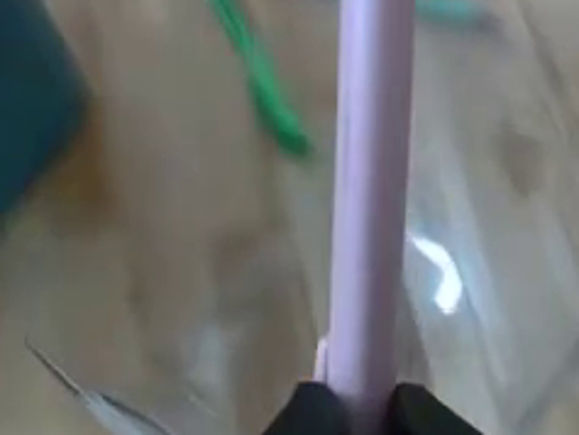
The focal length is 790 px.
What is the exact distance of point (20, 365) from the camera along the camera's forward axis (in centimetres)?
38.3

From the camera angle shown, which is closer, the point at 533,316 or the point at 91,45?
the point at 533,316

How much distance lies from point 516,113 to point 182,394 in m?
0.203

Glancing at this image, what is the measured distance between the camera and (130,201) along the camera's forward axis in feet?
1.332

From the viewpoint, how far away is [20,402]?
0.375 meters

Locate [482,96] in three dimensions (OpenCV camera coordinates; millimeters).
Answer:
(92, -57, 383)

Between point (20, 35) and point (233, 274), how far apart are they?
0.142m

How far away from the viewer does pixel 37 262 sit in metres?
0.405

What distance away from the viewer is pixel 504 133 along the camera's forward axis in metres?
0.372

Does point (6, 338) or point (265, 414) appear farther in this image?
point (6, 338)

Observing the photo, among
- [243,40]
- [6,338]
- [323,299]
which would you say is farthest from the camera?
[243,40]

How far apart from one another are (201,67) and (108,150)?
0.217ft

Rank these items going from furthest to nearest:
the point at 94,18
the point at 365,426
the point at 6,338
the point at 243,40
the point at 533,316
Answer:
the point at 94,18 → the point at 243,40 → the point at 6,338 → the point at 533,316 → the point at 365,426

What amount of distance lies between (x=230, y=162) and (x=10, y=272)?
0.414ft

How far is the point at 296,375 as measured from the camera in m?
0.348

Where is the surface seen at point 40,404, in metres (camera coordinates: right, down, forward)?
(-0.119, 0.089, 0.372)

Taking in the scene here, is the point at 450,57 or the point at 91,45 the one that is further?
the point at 91,45

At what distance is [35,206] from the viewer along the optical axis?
0.419 m

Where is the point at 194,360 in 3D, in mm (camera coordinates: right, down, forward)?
(-44, 66, 363)

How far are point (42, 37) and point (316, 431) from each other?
1.084 feet

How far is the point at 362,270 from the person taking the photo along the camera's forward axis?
0.097 metres

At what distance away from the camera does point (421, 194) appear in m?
0.370

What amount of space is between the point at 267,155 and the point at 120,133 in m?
0.084
